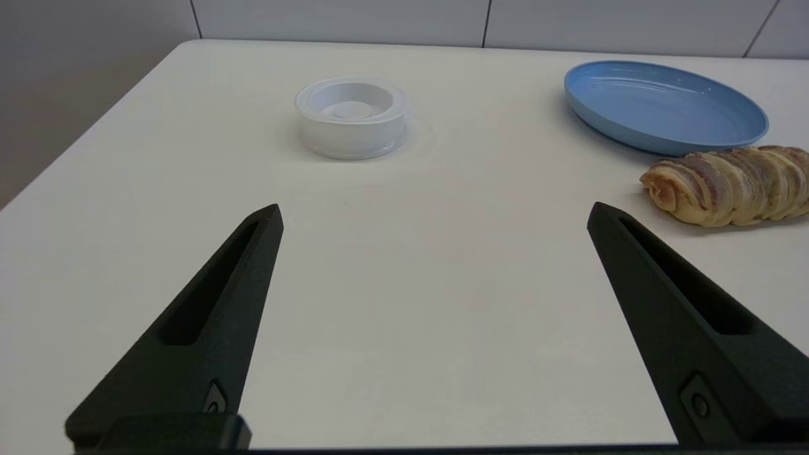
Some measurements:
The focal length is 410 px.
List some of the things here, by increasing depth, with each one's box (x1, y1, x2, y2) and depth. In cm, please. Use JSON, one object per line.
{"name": "brown pastry", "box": [640, 145, 809, 227], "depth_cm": 30.0}
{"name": "white round container", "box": [296, 76, 405, 159], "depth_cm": 39.1}
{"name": "blue plate", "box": [565, 61, 769, 156], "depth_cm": 46.0}

